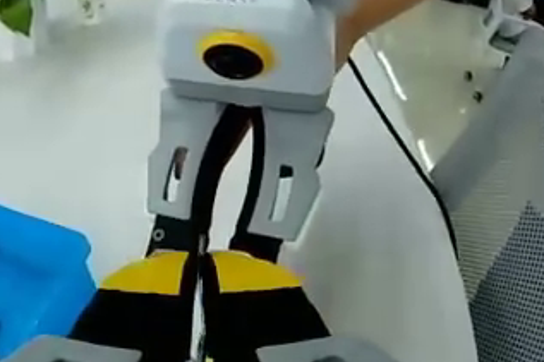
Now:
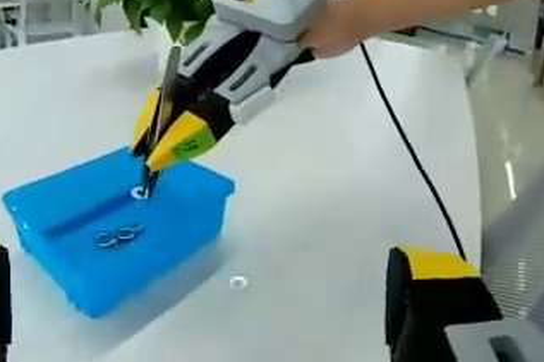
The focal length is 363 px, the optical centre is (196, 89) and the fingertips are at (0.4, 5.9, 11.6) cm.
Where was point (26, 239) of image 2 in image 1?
out of view
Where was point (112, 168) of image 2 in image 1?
out of view
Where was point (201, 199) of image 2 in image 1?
[55, 266]
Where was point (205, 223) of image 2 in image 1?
[70, 304]
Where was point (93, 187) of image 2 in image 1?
out of view
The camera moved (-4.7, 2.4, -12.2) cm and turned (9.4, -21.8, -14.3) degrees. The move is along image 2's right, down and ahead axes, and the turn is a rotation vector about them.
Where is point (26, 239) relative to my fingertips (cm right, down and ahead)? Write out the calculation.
Same point in image 1: out of view, so can't triangulate
Estimated depth ~ 24.1 cm
Right of the camera ~ -13.1 cm
Down from the camera ~ 11.6 cm
From the fingertips = (right, down, depth) - fingertips = (-13.1, 11.6, 24.1) - (0.4, 5.9, 11.6) = (-13.5, 5.7, 12.5) cm
Between the fingers? no
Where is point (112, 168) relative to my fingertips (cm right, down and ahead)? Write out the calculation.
Same point in image 1: out of view, so can't triangulate
Estimated depth ~ 34.4 cm
Right of the camera ~ -8.2 cm
Down from the camera ~ 7.8 cm
From the fingertips = (right, down, depth) - fingertips = (-8.2, 7.8, 34.4) - (0.4, 5.9, 11.6) = (-8.6, 1.9, 22.8) cm
Between the fingers? no
